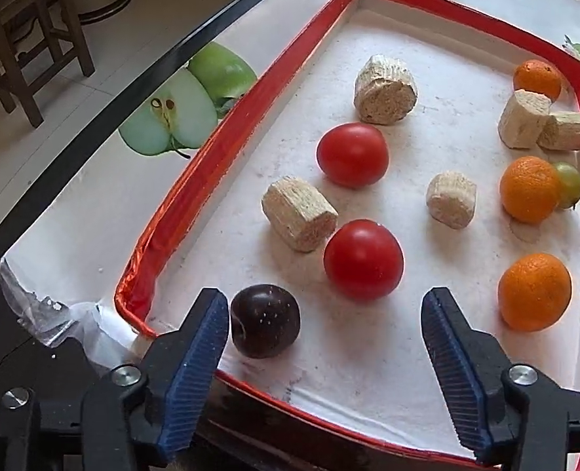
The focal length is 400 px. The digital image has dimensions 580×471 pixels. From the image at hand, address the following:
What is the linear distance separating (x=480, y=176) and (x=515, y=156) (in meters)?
0.037

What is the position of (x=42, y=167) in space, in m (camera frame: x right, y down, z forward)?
(-0.812, -0.197, 1.128)

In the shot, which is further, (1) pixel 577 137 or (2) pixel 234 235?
(1) pixel 577 137

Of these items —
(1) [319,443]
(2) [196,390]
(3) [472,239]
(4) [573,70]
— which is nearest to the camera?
(2) [196,390]

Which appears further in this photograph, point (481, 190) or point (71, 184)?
point (481, 190)

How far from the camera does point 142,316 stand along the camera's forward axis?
0.146 m

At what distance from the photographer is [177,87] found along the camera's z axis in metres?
0.207

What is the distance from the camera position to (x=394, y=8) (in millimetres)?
279

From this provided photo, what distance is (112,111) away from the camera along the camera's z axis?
225 mm

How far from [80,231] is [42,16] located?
5.238ft

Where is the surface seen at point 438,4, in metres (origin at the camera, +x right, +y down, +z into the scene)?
(0.115, -0.180, 0.263)

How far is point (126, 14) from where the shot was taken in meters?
1.579

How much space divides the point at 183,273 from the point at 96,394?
0.101 metres

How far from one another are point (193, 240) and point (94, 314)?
0.056m

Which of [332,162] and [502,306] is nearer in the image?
[502,306]

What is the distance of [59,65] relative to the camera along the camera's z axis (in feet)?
4.025

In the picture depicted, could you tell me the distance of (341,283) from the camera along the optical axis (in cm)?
15.0

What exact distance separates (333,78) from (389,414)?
0.648 feet

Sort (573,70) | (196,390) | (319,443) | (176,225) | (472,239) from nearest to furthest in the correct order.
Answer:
(196,390)
(319,443)
(176,225)
(472,239)
(573,70)

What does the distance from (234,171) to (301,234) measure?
56mm

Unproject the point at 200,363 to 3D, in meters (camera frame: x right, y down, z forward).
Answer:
(-0.022, 0.032, 0.095)

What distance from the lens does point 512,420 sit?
0.066 m

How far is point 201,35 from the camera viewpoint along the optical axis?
0.865 feet
